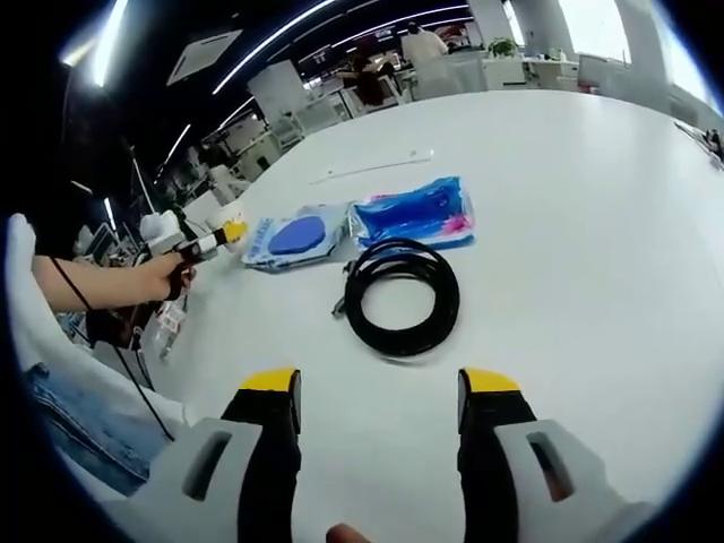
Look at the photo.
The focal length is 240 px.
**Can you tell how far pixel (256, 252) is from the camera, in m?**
It's roughly 0.370 m from the lens.

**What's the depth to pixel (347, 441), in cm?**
14.3 cm.

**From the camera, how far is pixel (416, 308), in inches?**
I'd say 8.0 in.

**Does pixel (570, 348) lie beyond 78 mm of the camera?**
Yes.

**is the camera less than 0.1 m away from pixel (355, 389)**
No.

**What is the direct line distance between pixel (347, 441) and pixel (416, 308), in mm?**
Around 126 mm.

